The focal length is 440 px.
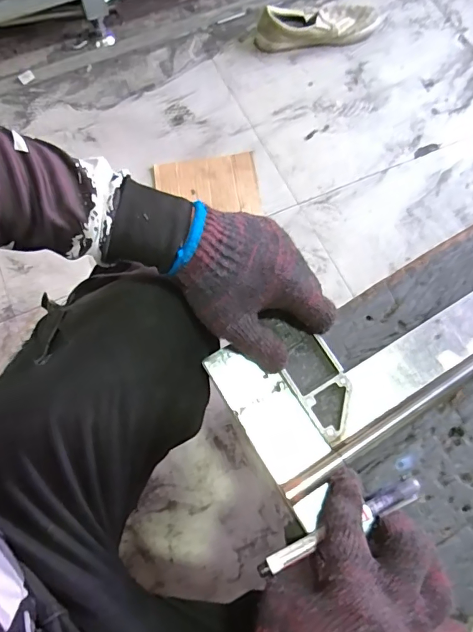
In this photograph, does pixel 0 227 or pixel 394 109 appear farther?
pixel 394 109

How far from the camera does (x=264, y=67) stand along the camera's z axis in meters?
1.032

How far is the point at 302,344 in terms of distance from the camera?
381mm

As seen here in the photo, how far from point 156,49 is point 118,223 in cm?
92.0

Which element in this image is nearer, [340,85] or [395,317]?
[395,317]

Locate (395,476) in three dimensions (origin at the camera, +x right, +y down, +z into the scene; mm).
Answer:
(128, 129, 359)

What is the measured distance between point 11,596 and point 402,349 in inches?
13.83

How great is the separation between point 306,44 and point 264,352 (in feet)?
3.108

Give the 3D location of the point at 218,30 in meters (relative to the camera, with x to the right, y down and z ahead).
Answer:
(-0.044, -0.681, 1.060)

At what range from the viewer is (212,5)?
3.532 feet

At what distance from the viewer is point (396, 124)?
976 millimetres

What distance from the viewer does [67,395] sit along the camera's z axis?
14.35 inches

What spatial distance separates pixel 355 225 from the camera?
2.922 feet

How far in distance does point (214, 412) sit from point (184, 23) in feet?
3.019

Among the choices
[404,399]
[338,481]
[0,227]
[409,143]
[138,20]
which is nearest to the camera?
[0,227]

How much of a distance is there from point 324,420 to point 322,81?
2.957 feet

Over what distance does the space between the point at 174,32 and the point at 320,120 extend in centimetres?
42.0

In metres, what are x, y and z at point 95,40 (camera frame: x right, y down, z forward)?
(-0.330, -0.642, 1.033)

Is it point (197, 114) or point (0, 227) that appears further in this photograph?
point (197, 114)

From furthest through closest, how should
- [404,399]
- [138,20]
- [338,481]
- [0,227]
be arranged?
[138,20], [404,399], [338,481], [0,227]

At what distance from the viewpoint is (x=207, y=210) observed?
13.79 inches

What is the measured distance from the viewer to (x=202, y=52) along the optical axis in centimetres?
104.4

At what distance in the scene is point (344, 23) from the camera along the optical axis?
1.022 metres
